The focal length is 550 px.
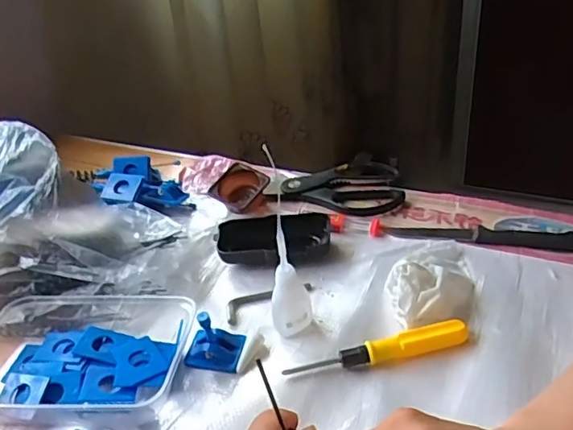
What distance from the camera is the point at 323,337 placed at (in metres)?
0.452

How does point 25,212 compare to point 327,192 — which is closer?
point 25,212

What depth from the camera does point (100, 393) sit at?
416 mm

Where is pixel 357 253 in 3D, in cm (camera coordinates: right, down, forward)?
(6.8, 3.7, 53.1)

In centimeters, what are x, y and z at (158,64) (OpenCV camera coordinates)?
(-27.8, -32.6, 119.5)

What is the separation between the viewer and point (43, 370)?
43.2cm

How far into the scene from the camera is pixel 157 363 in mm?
435

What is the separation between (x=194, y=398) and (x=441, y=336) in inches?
7.66

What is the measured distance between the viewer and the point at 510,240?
1.726ft

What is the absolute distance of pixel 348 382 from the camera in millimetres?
413

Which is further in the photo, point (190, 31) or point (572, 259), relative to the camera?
point (190, 31)

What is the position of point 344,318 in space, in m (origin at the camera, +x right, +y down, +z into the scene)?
(0.049, 0.088, 0.467)

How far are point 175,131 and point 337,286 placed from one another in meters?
0.919

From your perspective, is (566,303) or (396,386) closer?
(396,386)

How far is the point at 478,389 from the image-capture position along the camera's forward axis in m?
0.398

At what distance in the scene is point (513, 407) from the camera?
385mm

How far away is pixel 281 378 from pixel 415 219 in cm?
23.9

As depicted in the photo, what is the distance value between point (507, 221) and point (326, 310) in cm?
21.8

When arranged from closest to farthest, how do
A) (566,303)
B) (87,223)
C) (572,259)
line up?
1. (566,303)
2. (572,259)
3. (87,223)

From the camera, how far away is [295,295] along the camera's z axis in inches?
17.40

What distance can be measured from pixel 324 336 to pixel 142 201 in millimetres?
269

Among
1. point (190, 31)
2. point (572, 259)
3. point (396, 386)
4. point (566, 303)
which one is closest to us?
point (396, 386)

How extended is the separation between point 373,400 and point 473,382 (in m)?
0.074
